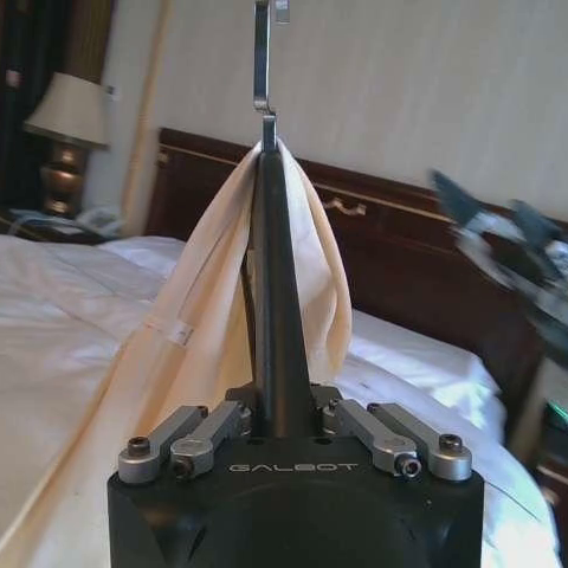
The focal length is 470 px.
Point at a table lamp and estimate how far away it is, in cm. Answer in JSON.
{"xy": [69, 115], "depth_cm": 234.8}
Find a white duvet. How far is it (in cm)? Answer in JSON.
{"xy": [0, 330], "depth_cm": 107.9}
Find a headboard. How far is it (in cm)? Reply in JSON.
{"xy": [408, 275], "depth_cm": 183.3}
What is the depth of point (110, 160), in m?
2.660
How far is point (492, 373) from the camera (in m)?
1.706
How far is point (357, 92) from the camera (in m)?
1.915
